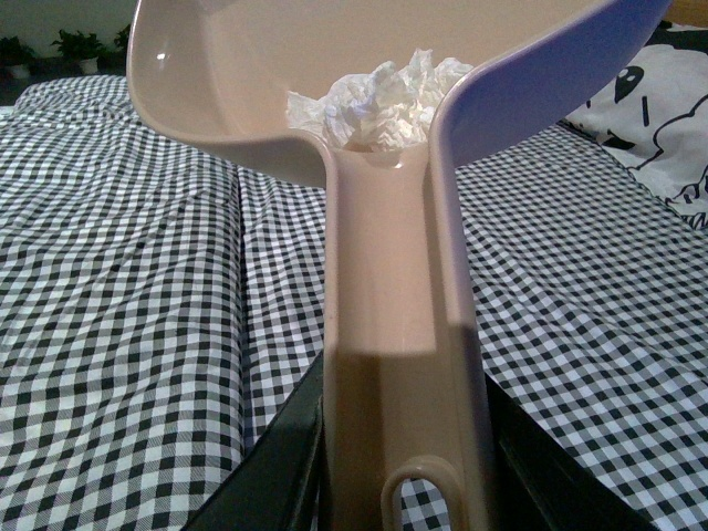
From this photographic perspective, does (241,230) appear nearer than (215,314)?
No

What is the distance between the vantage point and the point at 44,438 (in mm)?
349

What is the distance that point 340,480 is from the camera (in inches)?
2.85

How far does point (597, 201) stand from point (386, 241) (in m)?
0.802

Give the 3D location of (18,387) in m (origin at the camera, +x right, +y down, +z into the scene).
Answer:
(-0.284, 0.099, 0.371)

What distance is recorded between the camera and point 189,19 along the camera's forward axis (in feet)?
0.712

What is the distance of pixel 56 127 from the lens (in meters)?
0.901

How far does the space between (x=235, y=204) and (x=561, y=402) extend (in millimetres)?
546

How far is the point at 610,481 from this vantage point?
1.227ft

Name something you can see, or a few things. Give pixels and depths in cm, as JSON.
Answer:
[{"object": "pinkish-beige dustpan", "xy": [222, 90], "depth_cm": 21.4}, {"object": "checked bedspread", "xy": [123, 288], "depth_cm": 48.2}, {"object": "trash", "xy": [376, 102], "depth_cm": 16.3}]

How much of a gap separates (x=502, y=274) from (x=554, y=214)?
22.4cm

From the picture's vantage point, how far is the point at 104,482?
1.014 feet

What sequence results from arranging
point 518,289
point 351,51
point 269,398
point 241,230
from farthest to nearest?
point 241,230
point 518,289
point 269,398
point 351,51

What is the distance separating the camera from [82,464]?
325 mm

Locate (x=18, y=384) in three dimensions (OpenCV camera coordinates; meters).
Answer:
(-0.285, 0.097, 0.373)

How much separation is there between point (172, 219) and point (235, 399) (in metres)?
0.315

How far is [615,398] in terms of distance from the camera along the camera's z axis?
438mm

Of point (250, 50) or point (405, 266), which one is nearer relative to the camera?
point (405, 266)
